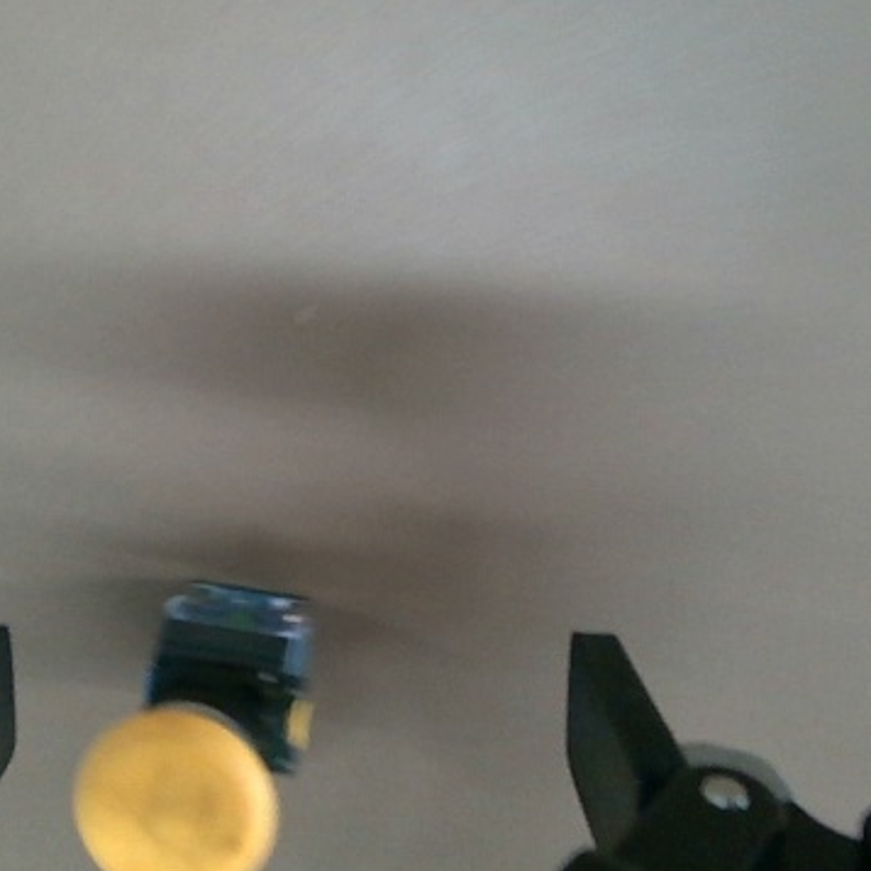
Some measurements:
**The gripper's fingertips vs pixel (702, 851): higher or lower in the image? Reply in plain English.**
In the image, the gripper's fingertips appear higher than pixel (702, 851).

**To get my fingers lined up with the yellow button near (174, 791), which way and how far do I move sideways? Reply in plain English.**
My estimate is 2.5 centimeters left.

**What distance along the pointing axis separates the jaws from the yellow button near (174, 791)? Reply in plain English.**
1.1 centimeters along the approach axis.

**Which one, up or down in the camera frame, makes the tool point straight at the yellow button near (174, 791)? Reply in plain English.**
Head down to aim at the yellow button near (174, 791).

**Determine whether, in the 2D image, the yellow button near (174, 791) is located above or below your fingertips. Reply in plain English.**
In the 2D image, the yellow button near (174, 791) is below the fingertips.

